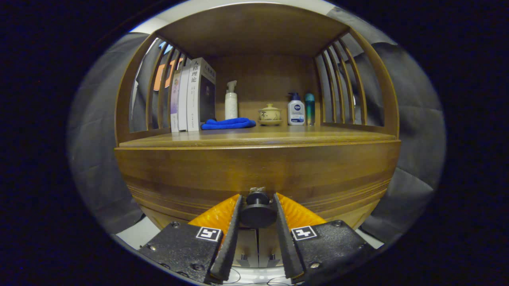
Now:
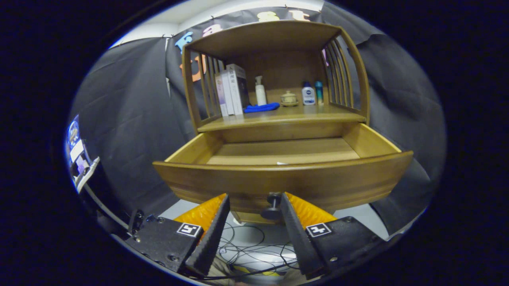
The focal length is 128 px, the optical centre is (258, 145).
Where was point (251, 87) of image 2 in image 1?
[220, 96]
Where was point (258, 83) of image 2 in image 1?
[230, 91]
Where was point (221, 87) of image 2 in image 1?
[177, 88]
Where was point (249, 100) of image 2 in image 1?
[215, 115]
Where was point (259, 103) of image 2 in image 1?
[227, 118]
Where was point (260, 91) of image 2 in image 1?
[230, 101]
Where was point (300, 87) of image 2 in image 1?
[286, 101]
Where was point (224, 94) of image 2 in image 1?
[179, 99]
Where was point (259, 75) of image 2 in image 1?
[234, 80]
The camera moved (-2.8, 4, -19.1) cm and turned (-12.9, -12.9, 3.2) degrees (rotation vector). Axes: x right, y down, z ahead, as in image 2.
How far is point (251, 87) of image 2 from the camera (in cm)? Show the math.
Same point in image 1: (220, 96)
Lens distortion: too large to triangulate
Depth ~ 59.8 cm
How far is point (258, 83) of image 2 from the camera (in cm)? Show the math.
Same point in image 1: (230, 91)
Lens distortion: too large to triangulate
Depth ~ 55.8 cm
